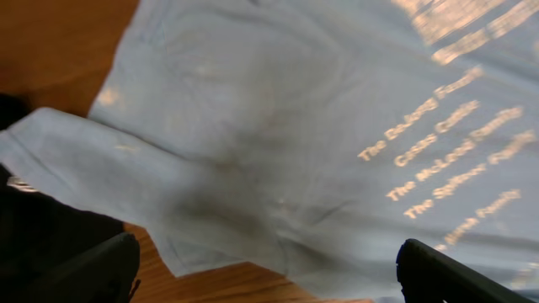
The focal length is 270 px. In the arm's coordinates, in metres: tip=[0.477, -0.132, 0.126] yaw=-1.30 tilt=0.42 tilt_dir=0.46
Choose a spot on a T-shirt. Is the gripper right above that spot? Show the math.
T-shirt: at (307, 133)
Going straight down, the gripper lands at: (282, 186)
Error right in the image ≈ 0.019 m
Error up in the image ≈ 0.043 m
Image right, in the arm's axes = (cos(yaw), sin(yaw)) = (cos(-1.30), sin(-1.30)) = (0.267, -0.964)
Image up, in the arm's axes = (-sin(yaw), cos(yaw)) = (0.964, 0.267)
Move = error right × image right + error up × image up = 0.019 × (0.267, -0.964) + 0.043 × (0.964, 0.267) = (0.047, -0.007) m
Target = tip + move = (0.477, -0.132) + (0.047, -0.007) = (0.524, -0.139) m
Distance to move = √(0.047² + (-0.007)²) = 0.048 m
Lined up (within 0.02 m)? 0.048 ≥ 0.02, so no
